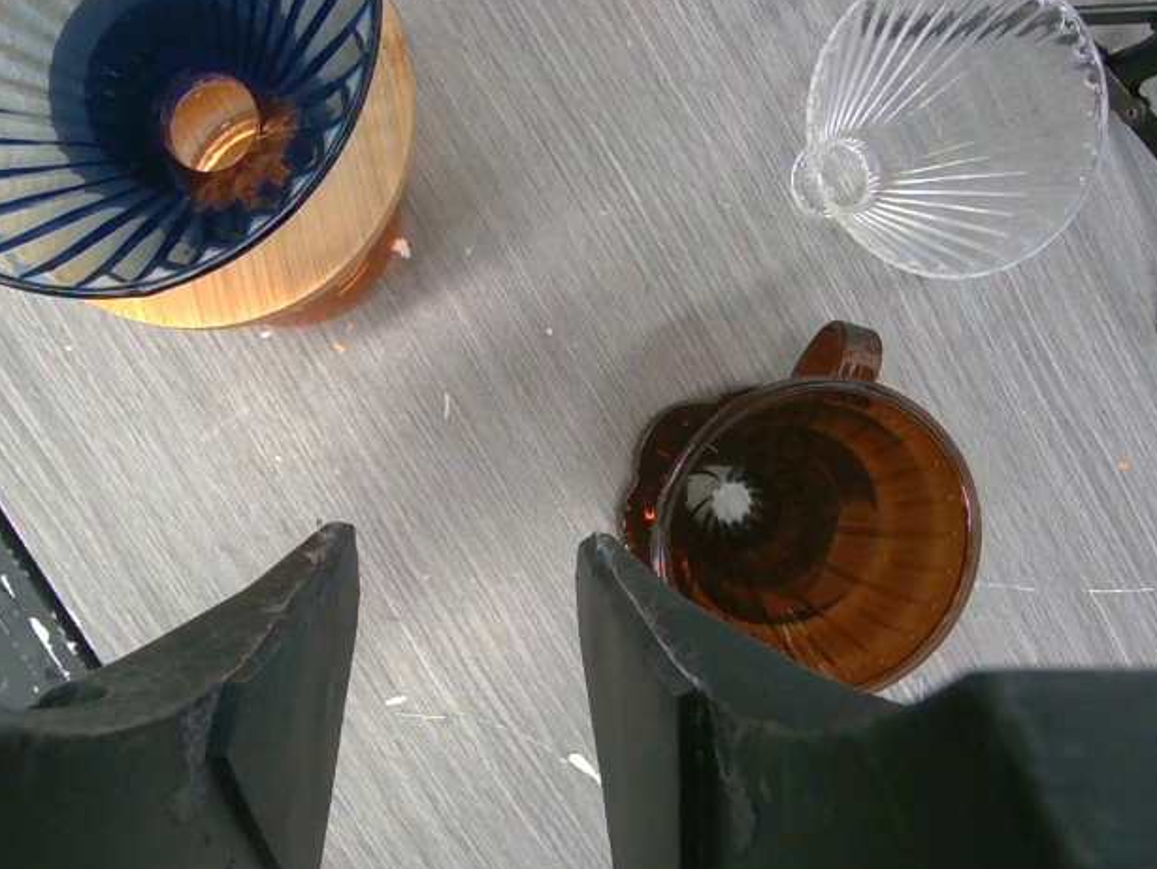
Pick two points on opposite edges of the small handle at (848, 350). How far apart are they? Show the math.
Real span: about 2.4 cm
Edges: (807, 347), (880, 353)
Span in pixels = sqrt((880 - 807)^2 + (353 - 347)^2) = 73 px
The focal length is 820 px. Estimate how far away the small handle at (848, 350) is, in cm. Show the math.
Distance from the camera = focal length * real span / span in pixels = 820 * 2.4 / 73 = 27.0 cm
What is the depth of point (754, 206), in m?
0.326
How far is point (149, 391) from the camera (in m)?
0.324
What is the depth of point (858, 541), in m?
0.294
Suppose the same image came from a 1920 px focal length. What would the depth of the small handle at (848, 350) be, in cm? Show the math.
Distance from the camera = focal length * real span / span in pixels = 1920 * 2.4 / 73 = 63.1 cm
